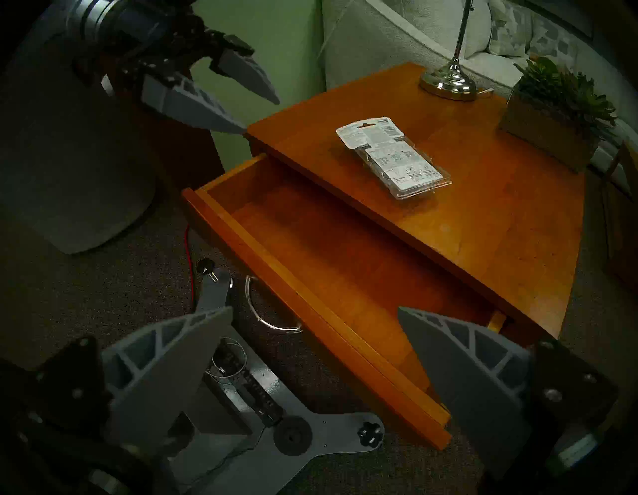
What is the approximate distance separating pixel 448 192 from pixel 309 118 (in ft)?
0.960

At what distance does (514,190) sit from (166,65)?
45.4cm

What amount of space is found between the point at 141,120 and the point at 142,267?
0.651m

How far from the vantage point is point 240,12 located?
0.594 metres

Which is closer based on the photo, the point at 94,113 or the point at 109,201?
the point at 94,113

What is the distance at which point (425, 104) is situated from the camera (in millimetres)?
492

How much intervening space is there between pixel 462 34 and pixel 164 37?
614mm

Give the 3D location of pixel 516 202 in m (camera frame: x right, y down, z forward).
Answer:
(0.293, -0.062, 0.315)

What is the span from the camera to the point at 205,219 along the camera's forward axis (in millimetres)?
340

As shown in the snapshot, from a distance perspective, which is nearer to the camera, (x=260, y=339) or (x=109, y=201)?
(x=260, y=339)

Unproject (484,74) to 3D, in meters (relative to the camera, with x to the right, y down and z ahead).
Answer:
(0.497, -0.501, 0.590)

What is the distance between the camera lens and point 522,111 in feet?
1.264

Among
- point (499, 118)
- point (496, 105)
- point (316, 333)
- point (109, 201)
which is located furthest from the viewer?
point (109, 201)

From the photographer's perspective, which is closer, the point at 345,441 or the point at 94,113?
the point at 345,441

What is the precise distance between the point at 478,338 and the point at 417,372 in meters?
0.263

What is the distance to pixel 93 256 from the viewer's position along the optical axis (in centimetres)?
101.2

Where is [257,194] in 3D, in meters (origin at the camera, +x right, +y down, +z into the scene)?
(-0.111, -0.100, 0.468)

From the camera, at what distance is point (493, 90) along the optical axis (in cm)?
52.8

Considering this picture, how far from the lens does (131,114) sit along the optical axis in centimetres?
57.5

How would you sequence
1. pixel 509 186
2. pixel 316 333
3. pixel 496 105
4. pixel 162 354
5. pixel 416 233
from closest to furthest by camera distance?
pixel 162 354
pixel 316 333
pixel 416 233
pixel 509 186
pixel 496 105

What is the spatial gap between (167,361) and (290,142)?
15.77 inches

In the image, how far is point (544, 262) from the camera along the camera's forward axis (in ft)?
0.840

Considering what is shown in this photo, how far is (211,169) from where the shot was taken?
816 mm
